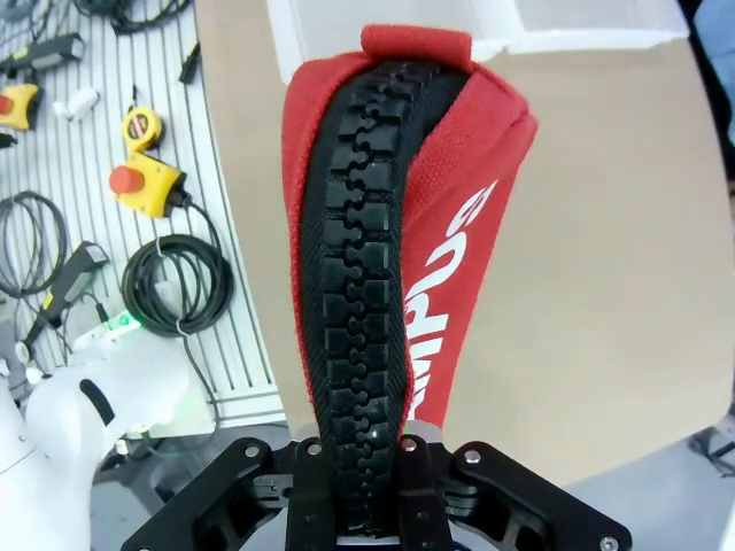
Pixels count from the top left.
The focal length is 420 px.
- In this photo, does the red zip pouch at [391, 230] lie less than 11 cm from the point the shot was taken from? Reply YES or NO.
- YES
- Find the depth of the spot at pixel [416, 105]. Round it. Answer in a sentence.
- The camera is 8 cm from the spot at pixel [416, 105].
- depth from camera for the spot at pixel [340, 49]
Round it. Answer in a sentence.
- The depth is 38 cm.
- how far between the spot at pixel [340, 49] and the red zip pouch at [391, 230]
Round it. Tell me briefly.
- About 39 cm, straight-line.
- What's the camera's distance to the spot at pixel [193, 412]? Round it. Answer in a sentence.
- I'd estimate 58 cm.
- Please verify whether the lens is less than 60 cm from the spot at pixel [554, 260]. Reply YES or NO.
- YES
